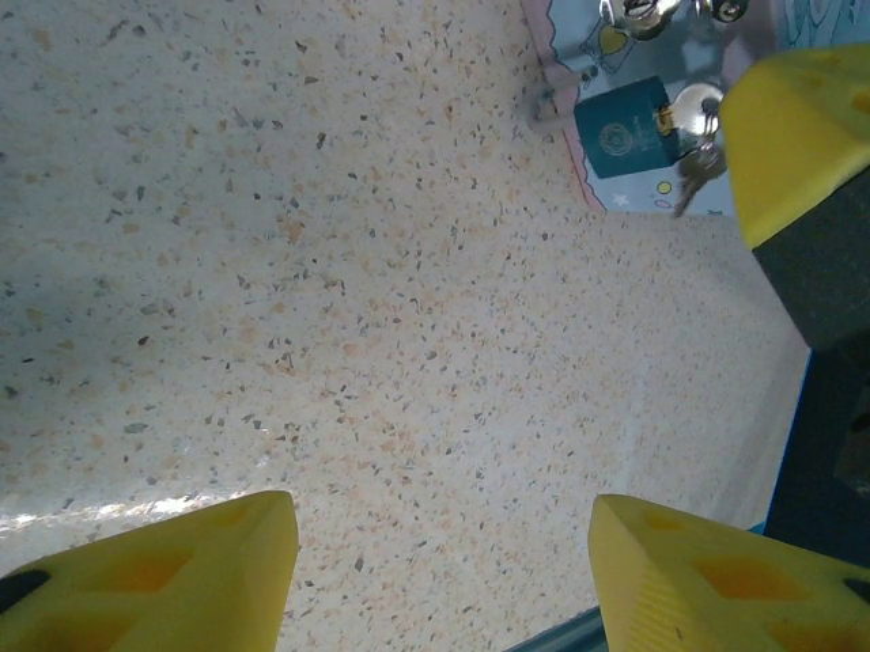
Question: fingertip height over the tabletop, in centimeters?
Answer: 6.7cm.

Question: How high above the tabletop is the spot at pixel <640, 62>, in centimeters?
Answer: 3.6cm.

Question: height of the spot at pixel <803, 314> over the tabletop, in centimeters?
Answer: 9.5cm.

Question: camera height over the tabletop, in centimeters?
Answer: 12.5cm.

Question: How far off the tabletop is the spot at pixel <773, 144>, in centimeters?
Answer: 8.6cm.

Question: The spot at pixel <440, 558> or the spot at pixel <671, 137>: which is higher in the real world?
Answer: The spot at pixel <671, 137>.

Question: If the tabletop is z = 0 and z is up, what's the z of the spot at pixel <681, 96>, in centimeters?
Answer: 5.2cm.

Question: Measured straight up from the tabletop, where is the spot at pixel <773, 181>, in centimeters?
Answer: 8.7cm.

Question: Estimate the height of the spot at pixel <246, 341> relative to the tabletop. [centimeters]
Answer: 0.0cm.

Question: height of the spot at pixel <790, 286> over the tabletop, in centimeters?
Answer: 9.2cm.

